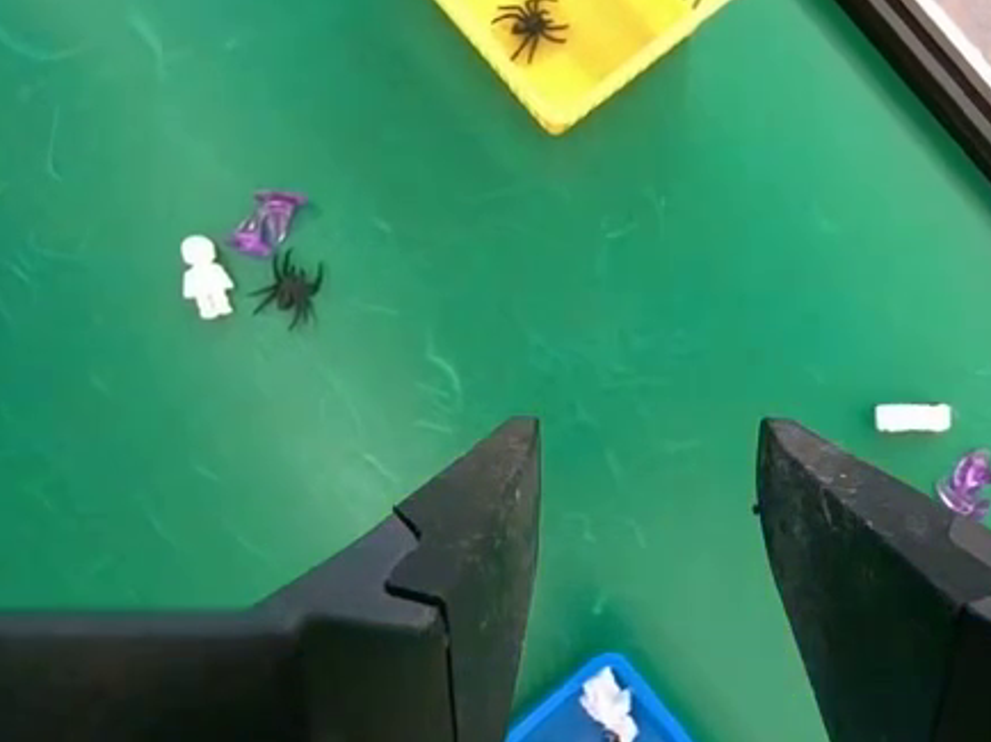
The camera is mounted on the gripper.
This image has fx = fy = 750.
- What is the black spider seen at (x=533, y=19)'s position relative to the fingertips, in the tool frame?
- Left by 41 millimetres, up by 71 millimetres, forward by 276 millimetres.
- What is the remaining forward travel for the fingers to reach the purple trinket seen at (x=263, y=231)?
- Approx. 224 millimetres.
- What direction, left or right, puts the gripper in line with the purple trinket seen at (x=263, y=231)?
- Left.
